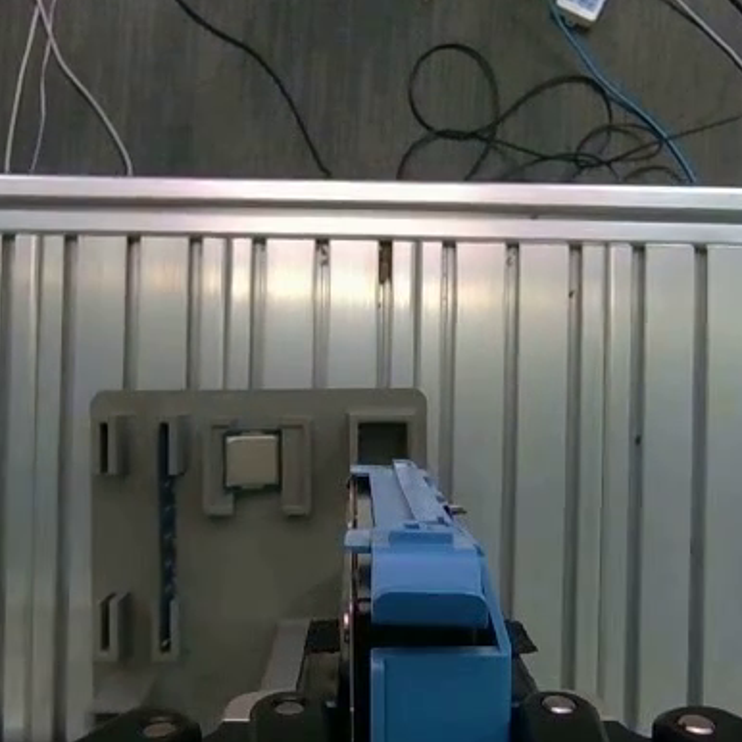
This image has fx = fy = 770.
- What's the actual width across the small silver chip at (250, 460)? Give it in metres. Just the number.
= 0.032
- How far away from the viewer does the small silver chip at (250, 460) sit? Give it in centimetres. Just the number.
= 46.2
